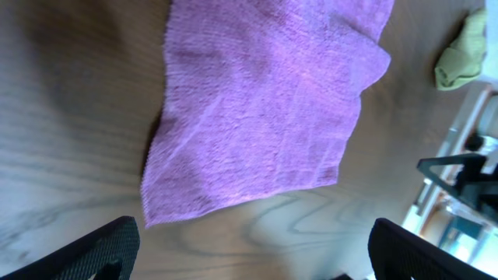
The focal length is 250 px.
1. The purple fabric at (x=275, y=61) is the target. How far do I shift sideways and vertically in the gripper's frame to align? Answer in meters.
right 0.023 m; up 0.035 m
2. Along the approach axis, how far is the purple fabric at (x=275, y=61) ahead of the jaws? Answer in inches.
6.7 in
